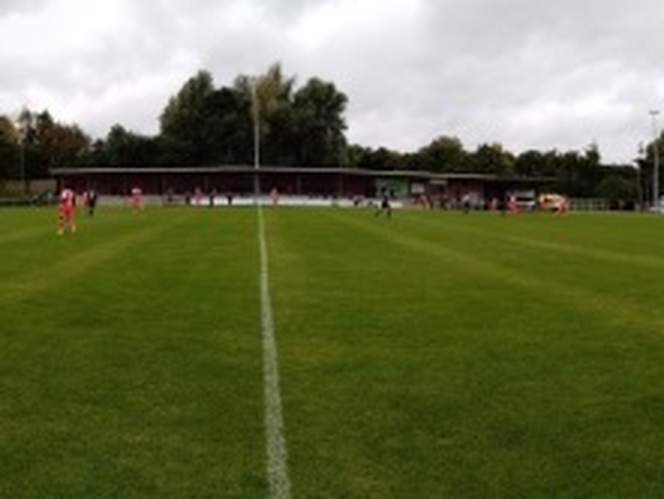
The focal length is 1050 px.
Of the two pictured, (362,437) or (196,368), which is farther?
(196,368)

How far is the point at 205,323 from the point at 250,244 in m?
14.6

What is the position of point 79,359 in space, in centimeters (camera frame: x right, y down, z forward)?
(-222, 96, 908)

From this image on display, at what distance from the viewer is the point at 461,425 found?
6914mm

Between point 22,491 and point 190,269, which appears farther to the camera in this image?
point 190,269

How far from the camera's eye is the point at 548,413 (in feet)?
23.8

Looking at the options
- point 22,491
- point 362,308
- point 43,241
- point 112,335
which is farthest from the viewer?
point 43,241

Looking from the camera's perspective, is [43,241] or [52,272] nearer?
[52,272]

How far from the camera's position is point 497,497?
217 inches

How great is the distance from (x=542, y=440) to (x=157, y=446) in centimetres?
237

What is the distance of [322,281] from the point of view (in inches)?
644

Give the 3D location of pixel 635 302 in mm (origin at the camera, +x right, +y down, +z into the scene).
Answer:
(3966, 690, 13997)

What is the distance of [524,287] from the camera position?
51.9ft

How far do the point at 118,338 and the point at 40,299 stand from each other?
11.6 ft

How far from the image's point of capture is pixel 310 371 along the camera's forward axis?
28.4 feet

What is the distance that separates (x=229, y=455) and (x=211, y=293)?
8.17 metres

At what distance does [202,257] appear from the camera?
21010 mm

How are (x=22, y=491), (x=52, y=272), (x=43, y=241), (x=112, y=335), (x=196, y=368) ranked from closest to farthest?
(x=22, y=491) → (x=196, y=368) → (x=112, y=335) → (x=52, y=272) → (x=43, y=241)

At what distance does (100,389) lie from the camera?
7.85 metres

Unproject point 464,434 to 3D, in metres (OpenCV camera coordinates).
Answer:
(0.83, 1.17, 6.68)

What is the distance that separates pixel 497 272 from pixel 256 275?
4.35m

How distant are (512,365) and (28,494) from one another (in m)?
4.78

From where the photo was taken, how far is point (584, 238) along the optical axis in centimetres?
3209
